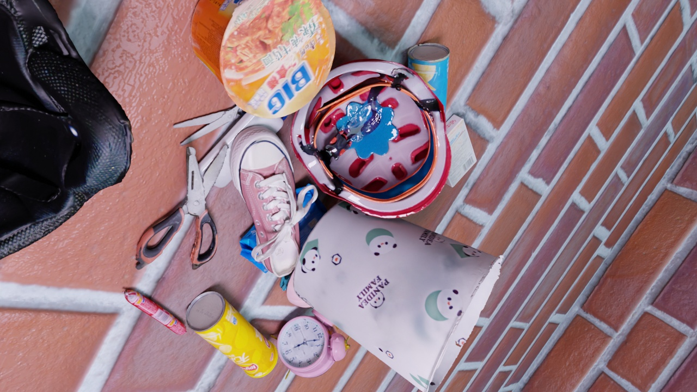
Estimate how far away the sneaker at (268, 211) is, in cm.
70.7
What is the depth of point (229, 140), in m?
0.68
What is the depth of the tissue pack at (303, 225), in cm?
82.4
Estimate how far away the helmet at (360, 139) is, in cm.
74.4
